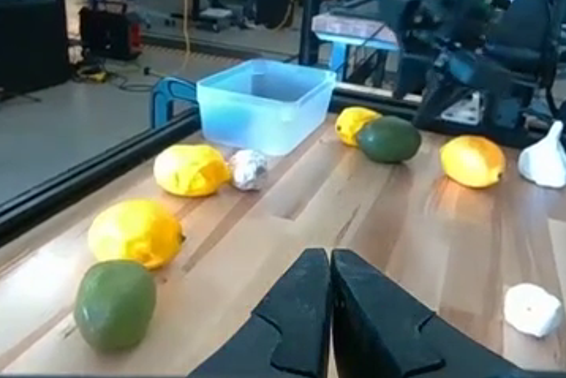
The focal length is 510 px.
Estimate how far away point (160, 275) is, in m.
0.37
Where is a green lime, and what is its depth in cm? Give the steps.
Pixel: (116, 298)
Opposite edges: (115, 261), (115, 350)
Span in the image = 350 - 261 = 89 px
Physical span ~ 5.1 cm
Depth = focal length * physical span / span in the image = 510 * 5.1 / 89 = 29.2 cm
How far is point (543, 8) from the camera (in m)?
0.62
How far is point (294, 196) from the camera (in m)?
0.51
